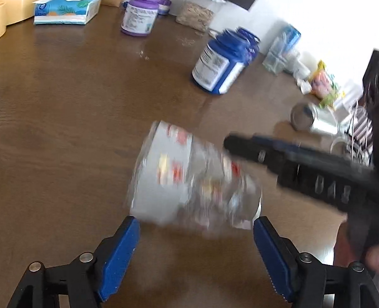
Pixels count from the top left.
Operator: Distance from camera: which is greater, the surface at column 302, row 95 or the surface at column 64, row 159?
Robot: surface at column 302, row 95
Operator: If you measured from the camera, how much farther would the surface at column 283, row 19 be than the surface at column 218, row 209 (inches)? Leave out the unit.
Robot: 14.6
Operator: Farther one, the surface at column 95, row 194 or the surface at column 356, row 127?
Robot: surface at column 356, row 127
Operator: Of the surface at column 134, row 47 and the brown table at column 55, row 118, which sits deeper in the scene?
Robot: surface at column 134, row 47
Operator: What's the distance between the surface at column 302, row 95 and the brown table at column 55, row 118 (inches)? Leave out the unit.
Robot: 26.0
